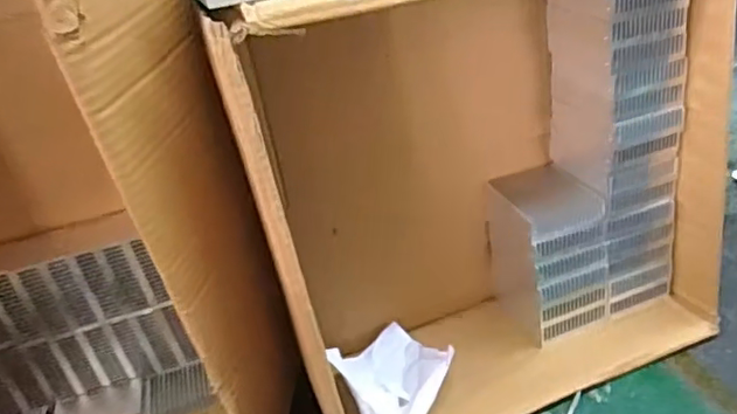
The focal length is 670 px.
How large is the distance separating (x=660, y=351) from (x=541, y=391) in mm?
134

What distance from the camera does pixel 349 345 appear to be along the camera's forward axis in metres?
0.726

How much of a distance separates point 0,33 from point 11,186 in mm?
156

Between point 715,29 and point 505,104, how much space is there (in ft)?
0.680

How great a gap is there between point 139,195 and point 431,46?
1.014 ft

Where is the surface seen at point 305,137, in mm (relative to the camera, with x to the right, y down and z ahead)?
(-59, -67, 646)

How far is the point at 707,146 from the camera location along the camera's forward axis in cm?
63.4

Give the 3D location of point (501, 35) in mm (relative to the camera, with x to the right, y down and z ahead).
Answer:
(132, -169, 649)

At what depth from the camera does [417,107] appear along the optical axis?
0.661 m

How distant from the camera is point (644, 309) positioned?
2.370 ft

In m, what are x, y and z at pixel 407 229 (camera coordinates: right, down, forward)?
(0.042, 0.023, 0.710)

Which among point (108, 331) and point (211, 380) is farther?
point (108, 331)

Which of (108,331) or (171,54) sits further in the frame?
(108,331)

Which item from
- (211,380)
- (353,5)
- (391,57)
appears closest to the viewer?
(353,5)

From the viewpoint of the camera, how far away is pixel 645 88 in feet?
2.006

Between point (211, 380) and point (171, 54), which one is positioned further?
point (211, 380)

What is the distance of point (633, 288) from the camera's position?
0.721m

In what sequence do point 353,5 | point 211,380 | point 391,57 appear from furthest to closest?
1. point 391,57
2. point 211,380
3. point 353,5

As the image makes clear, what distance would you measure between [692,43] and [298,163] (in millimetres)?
389

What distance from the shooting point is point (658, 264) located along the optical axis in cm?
72.0

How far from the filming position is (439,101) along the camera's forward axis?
66.4cm

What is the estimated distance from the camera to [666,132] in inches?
25.25

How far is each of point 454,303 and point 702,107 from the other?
333 millimetres
